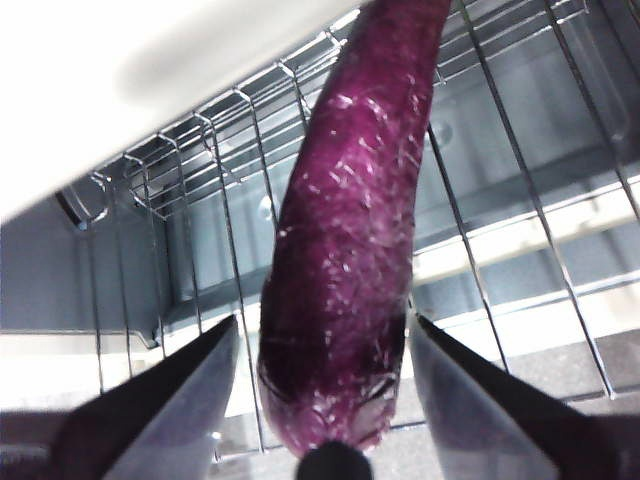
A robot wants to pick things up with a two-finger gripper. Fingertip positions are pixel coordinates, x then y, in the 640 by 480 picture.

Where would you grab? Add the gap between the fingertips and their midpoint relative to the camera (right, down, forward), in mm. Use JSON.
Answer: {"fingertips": [[431, 228], [491, 209]], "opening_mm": 26, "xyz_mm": [57, -8, 195]}

